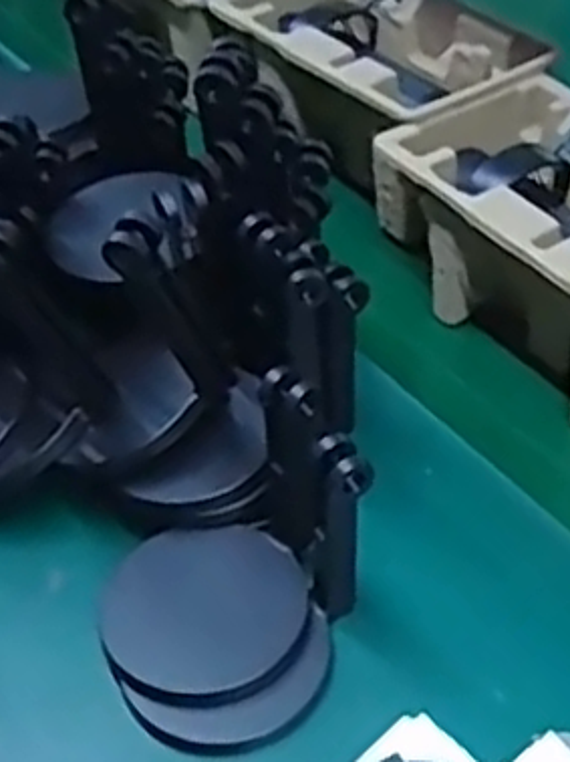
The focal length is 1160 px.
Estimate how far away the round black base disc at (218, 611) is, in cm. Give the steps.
Opposite edges: (99, 611), (309, 611)
Real span ≈ 10.1 cm
Apparent span = 309 - 99 = 210 px
Depth = focal length · real span / apparent span = 1160 · 10.1 / 210 = 55.8 cm
